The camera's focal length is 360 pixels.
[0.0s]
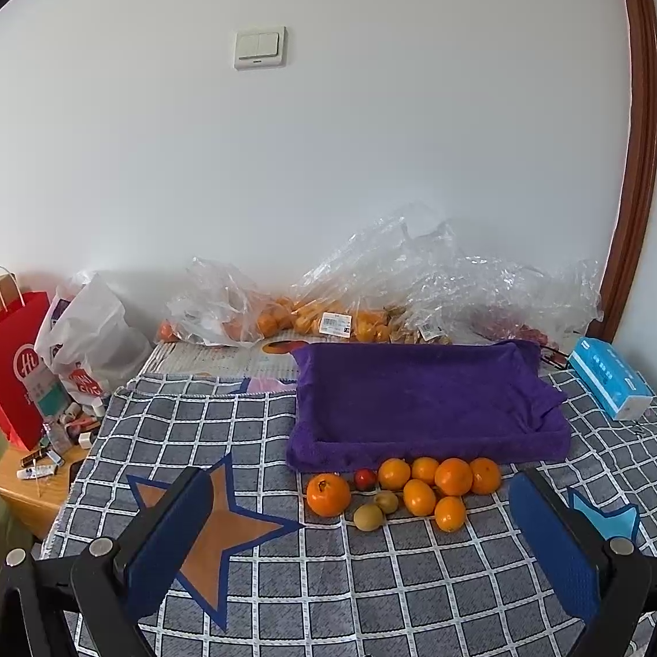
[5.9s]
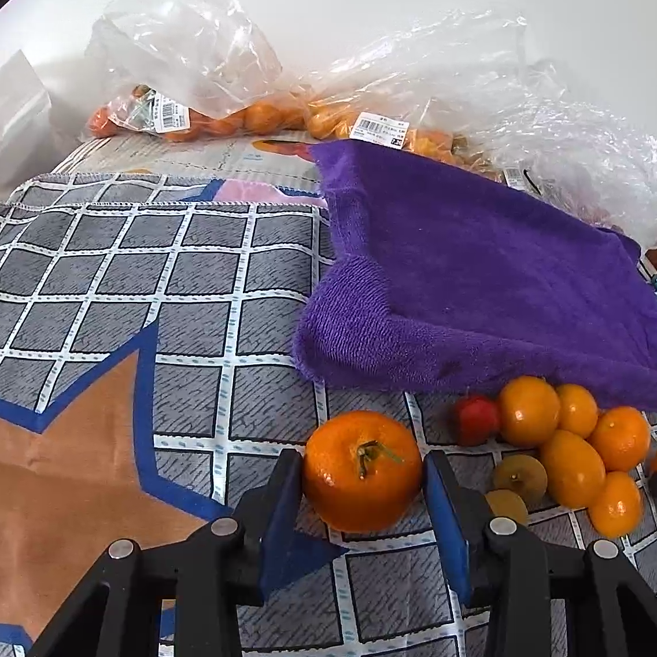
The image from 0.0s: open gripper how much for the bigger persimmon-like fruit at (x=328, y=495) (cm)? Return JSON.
{"estimate_cm": 4}

